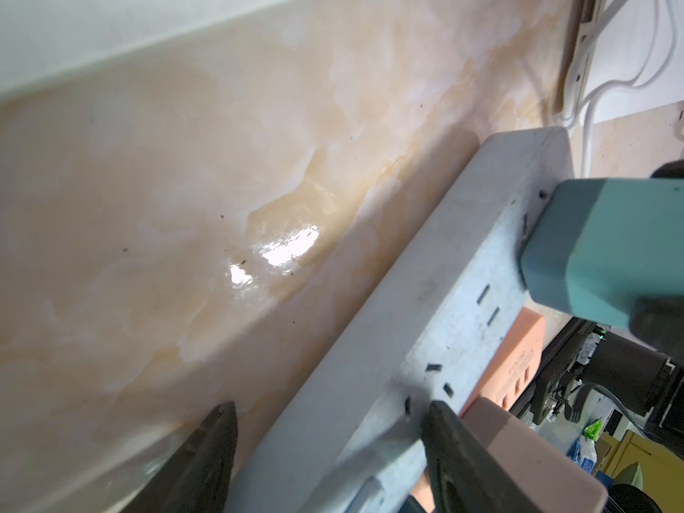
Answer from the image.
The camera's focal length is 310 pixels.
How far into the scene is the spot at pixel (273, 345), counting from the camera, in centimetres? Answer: 9.7
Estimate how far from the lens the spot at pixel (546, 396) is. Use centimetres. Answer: 33.5
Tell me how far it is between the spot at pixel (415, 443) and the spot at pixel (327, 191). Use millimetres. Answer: 81
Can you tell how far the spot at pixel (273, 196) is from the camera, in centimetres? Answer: 8.1
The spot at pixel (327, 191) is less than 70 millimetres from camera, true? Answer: no
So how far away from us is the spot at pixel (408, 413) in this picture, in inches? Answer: 3.7
